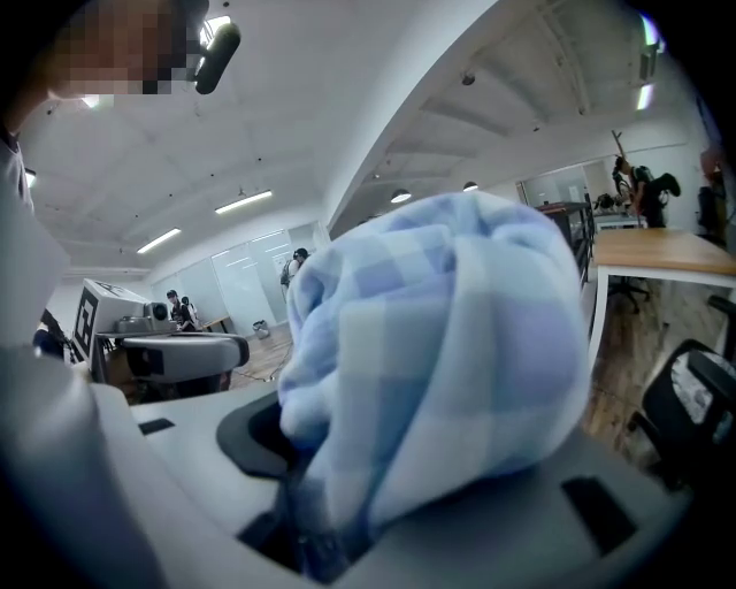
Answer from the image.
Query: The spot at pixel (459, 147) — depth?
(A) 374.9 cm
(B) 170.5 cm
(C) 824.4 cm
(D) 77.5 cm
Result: A
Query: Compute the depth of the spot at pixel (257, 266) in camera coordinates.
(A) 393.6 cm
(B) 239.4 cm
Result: A
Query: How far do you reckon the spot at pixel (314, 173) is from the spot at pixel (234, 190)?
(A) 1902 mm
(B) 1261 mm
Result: A
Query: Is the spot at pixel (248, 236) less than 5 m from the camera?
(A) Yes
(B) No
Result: A
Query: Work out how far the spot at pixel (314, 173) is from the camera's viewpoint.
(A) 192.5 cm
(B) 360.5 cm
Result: B
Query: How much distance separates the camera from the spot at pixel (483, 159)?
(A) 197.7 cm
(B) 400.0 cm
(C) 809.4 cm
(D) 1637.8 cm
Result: B
